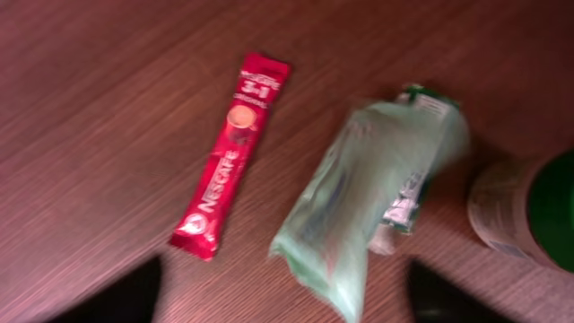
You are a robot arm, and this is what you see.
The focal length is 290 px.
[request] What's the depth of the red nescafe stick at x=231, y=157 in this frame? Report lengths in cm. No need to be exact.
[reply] 21 cm
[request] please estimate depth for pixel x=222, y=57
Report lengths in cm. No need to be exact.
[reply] 24 cm
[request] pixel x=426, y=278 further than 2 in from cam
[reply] yes
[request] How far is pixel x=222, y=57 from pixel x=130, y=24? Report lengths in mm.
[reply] 89 mm
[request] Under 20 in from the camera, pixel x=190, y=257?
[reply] yes
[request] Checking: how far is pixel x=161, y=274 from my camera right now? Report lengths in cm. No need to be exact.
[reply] 9 cm
